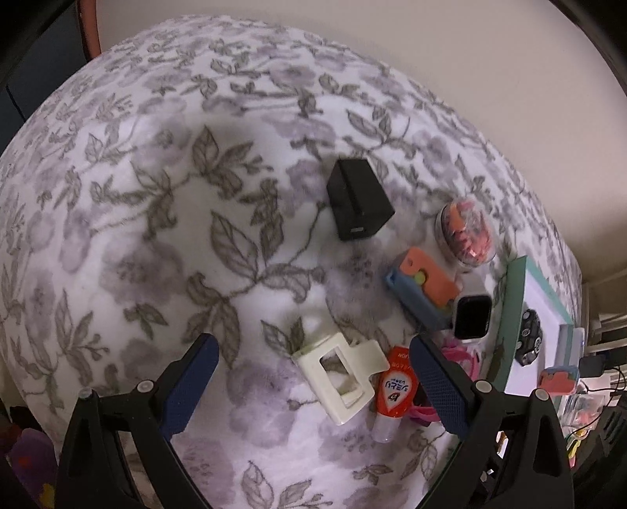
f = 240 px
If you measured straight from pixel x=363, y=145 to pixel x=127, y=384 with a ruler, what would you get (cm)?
29.6 cm
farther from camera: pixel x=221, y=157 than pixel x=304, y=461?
yep
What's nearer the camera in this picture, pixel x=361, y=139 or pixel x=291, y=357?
pixel x=291, y=357
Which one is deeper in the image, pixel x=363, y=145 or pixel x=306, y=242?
pixel x=363, y=145
